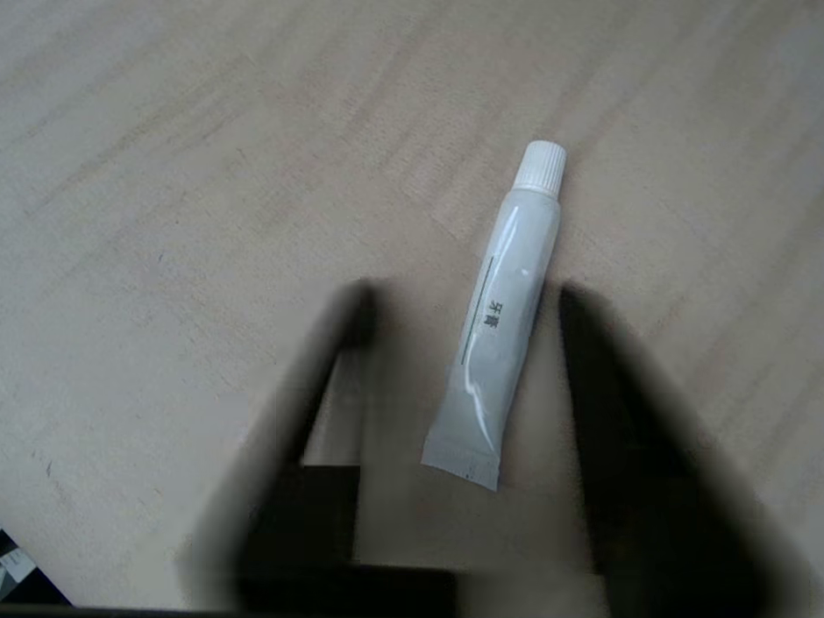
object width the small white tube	1.3 cm
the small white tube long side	7.3 cm
